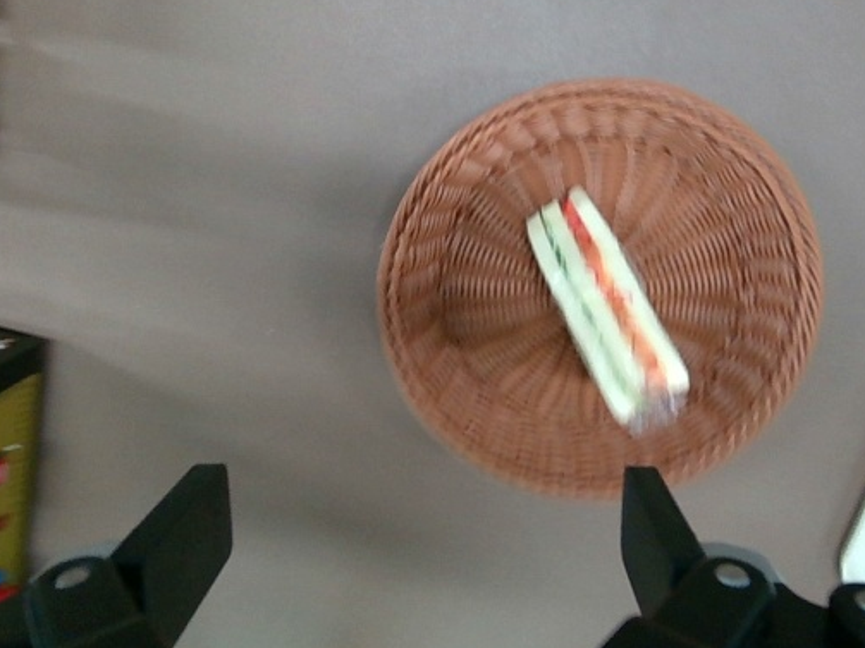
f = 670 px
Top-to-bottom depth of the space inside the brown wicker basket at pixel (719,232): 4 centimeters
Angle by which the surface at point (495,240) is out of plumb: 86 deg
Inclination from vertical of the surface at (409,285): 34 deg
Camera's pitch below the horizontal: 70 deg
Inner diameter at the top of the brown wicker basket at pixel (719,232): 28 centimeters
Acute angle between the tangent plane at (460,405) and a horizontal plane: 48 deg
